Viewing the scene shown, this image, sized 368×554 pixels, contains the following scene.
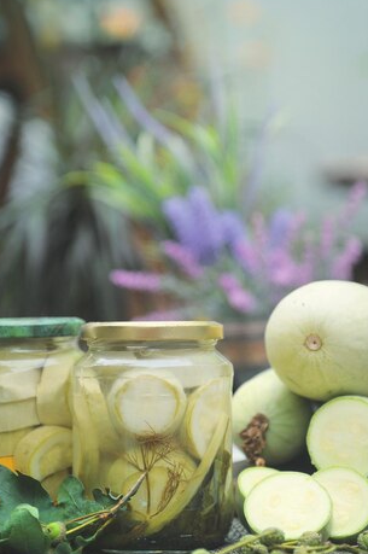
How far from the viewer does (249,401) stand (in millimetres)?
878

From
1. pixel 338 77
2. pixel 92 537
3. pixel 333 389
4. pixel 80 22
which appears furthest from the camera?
pixel 338 77

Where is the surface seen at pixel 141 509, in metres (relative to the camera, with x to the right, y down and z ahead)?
(-0.03, 0.17, 0.71)

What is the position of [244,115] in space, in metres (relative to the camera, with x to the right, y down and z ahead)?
(0.32, -0.85, 5.11)

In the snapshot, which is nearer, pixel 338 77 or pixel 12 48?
pixel 12 48

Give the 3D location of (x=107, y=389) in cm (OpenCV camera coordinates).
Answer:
(-6, 8, 73)

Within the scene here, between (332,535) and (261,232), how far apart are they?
27.9 inches

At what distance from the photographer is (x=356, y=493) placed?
30.5 inches

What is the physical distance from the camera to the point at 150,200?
176 cm

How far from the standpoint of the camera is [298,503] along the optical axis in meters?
0.74

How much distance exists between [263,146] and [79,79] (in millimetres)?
1642

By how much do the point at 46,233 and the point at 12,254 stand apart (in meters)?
0.14

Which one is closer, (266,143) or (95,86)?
(266,143)

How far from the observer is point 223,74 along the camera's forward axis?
3758 millimetres

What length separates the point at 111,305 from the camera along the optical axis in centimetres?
304

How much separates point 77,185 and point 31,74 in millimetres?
656

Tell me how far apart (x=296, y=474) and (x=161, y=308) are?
2.03 m

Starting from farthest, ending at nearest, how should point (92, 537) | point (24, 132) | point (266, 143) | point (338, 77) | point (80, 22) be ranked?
point (338, 77) → point (80, 22) → point (24, 132) → point (266, 143) → point (92, 537)

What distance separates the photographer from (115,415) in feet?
2.36

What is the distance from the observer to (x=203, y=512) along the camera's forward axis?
2.37ft

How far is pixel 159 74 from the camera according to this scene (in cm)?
369

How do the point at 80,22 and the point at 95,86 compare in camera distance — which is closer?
the point at 95,86

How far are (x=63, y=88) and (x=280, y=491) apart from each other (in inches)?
114
